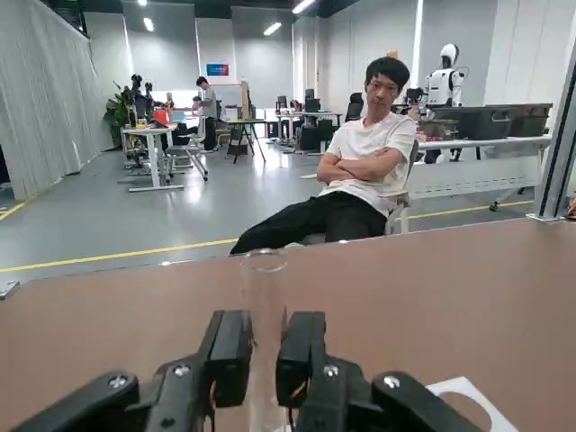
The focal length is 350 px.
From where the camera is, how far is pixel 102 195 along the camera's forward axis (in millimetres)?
4214

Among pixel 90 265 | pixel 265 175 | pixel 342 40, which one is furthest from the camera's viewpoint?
pixel 342 40

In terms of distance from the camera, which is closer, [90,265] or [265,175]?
[90,265]

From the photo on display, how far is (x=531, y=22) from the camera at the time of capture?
11.838 feet

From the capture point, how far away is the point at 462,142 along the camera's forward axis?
238.7cm

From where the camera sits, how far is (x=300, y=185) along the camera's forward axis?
4547mm

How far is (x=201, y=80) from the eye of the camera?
6.139m

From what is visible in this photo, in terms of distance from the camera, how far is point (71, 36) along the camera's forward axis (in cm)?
592.7

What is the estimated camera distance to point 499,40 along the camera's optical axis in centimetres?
396.5

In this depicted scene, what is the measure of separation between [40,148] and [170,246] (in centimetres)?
315.9

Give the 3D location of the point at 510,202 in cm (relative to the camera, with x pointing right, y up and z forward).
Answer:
(225.6, 17.2, 354.3)

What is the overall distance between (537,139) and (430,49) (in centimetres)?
332.2

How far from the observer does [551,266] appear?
1.945 feet

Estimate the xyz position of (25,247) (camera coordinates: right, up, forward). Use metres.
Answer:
(-2.080, -0.222, 2.707)

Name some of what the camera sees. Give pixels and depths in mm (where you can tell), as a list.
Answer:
- rack (461, 397)
- person (360, 180): 1621 mm

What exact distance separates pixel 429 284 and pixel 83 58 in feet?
25.265

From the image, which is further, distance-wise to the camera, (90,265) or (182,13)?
(182,13)

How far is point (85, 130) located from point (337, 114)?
4.680 meters
